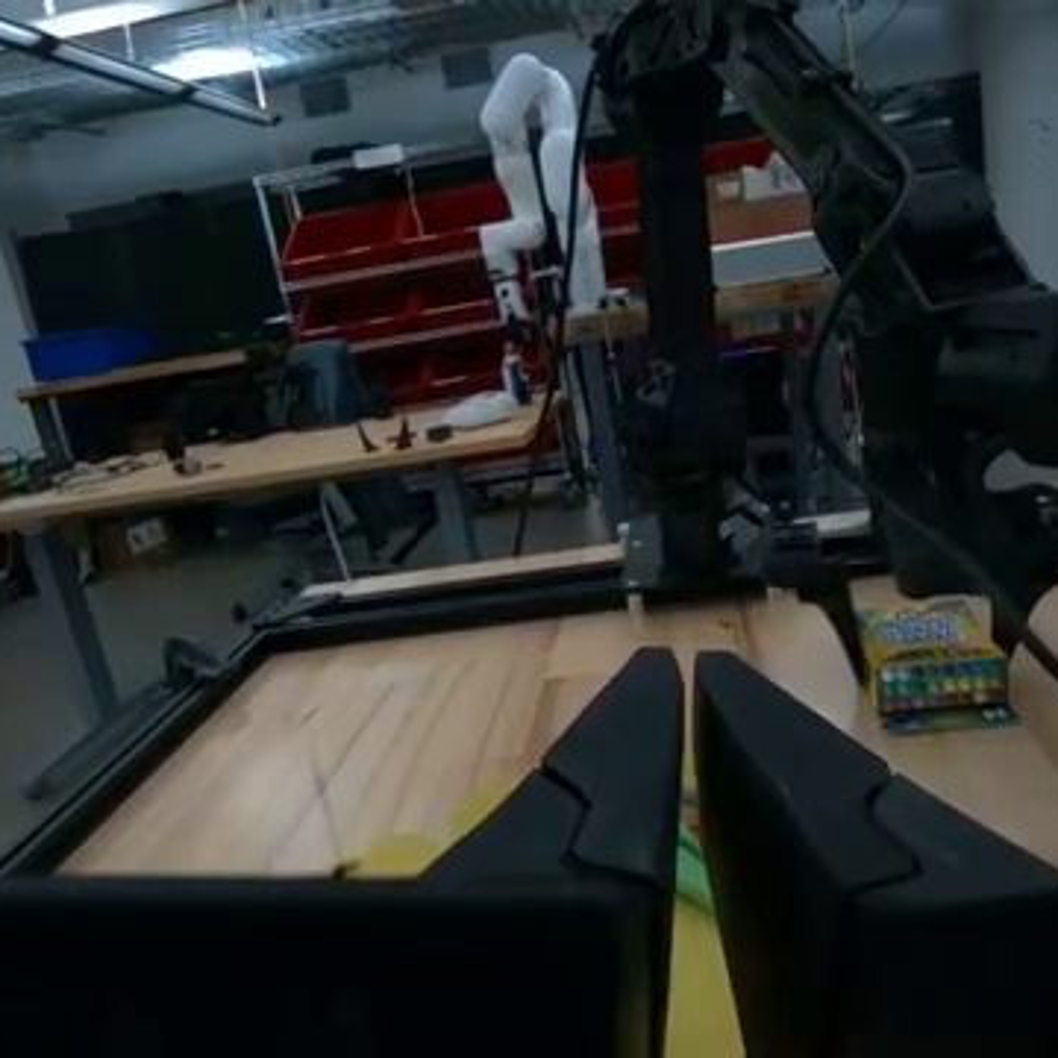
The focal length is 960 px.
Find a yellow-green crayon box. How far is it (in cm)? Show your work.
Pixel: (936, 659)
Edges: (871, 675), (1005, 656)
Size in pixels = √((1005 - 871)² + (675 - 656)²) = 135 px
Real size ≈ 7.3 cm
Depth = focal length × real size / size in pixels = 960 × 7.3 / 135 = 51.9 cm
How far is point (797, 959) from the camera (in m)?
0.071
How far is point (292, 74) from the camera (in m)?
5.121
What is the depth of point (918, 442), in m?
0.467
